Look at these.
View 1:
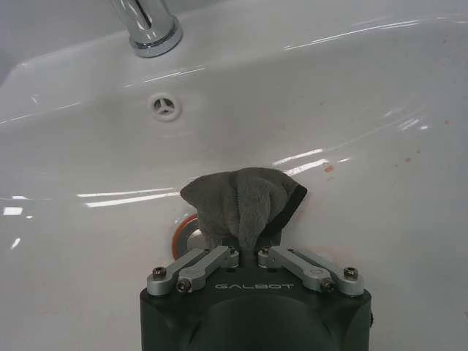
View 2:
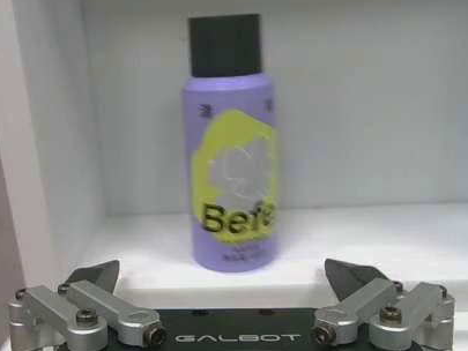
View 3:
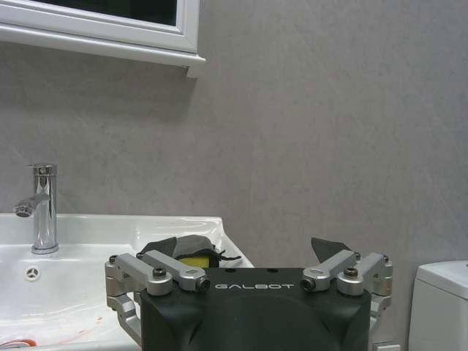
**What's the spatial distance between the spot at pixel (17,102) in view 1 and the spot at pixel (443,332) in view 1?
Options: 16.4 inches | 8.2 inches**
16.4 inches

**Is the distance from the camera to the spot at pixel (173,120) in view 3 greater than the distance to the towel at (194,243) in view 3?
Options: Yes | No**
Yes

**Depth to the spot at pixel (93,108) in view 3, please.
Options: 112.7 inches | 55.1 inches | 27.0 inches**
27.0 inches

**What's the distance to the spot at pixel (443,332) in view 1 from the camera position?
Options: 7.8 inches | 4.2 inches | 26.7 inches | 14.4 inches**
7.8 inches

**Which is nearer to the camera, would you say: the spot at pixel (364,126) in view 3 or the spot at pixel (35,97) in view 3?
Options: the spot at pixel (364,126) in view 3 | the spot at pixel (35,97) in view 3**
the spot at pixel (35,97) in view 3

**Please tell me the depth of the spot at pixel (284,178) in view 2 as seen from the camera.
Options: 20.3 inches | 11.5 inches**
11.5 inches

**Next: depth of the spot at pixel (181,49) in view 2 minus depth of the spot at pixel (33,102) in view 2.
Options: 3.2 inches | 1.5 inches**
3.2 inches

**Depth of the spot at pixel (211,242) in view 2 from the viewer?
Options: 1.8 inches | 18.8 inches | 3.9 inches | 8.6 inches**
8.6 inches

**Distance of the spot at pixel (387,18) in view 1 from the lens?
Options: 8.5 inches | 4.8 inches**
8.5 inches

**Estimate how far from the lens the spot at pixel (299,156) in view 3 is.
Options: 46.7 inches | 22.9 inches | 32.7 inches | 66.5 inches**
32.7 inches

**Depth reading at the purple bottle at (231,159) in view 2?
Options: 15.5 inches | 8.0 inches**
8.0 inches

